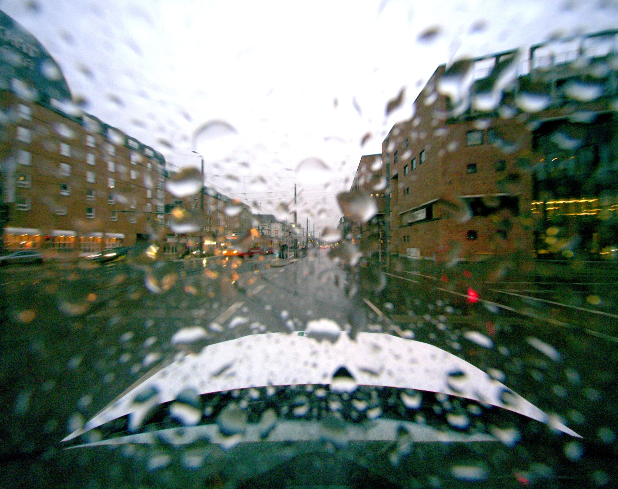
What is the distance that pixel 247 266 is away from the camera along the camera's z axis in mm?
17297

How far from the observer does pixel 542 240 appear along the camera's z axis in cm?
2144

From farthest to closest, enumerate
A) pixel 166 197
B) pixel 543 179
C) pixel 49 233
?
pixel 166 197, pixel 49 233, pixel 543 179

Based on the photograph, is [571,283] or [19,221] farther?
[19,221]

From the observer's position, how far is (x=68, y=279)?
420 inches

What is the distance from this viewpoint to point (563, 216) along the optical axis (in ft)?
67.4

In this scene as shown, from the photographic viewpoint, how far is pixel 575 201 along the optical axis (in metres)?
20.0

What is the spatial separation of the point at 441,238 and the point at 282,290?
679 inches

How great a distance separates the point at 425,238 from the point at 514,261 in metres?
8.18

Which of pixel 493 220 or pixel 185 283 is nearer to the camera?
pixel 185 283

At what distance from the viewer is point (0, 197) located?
85.3 feet

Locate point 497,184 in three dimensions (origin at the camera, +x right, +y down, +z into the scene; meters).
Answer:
(17.80, -5.56, 22.35)

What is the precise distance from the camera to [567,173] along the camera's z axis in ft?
66.5

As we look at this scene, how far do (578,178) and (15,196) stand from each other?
57.5 m

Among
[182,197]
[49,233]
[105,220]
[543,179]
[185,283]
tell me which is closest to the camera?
[185,283]

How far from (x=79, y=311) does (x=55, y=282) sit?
6771 mm

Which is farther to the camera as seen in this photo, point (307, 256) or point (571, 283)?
point (571, 283)

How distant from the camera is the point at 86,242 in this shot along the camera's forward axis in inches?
1400

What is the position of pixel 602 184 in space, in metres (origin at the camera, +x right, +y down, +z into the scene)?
(23.75, -4.75, 18.97)

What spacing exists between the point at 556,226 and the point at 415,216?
13.0 meters

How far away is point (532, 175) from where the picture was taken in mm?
21488

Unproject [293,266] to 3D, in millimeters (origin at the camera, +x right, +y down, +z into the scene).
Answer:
(-1514, 1771, 17950)

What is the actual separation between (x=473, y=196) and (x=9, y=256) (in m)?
45.1
